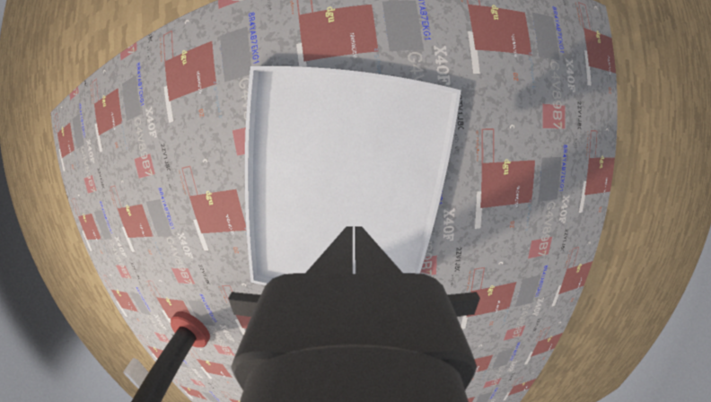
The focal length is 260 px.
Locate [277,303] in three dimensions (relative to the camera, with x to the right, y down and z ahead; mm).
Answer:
(-26, 34, 80)

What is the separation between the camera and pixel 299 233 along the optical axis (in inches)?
12.74

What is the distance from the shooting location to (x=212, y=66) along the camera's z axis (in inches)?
10.06

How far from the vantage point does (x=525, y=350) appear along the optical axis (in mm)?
413

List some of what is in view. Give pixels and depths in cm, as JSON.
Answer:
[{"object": "tray", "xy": [342, 163], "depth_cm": 29.1}]

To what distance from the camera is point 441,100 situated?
26.2cm

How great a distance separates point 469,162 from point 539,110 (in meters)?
0.123

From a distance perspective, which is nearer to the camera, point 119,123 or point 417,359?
point 417,359

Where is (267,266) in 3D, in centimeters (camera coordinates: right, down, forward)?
(-12.3, 9.2, 34.4)

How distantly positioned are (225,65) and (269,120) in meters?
0.093

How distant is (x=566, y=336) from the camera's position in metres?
1.337

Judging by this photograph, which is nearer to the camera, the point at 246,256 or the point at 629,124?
the point at 246,256

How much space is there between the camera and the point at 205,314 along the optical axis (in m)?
0.396

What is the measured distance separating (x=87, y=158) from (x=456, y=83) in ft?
2.019

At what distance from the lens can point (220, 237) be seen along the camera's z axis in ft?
1.098

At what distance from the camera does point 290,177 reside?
298 millimetres

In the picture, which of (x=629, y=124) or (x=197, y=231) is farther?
(x=629, y=124)

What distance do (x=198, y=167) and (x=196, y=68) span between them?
5.12 inches
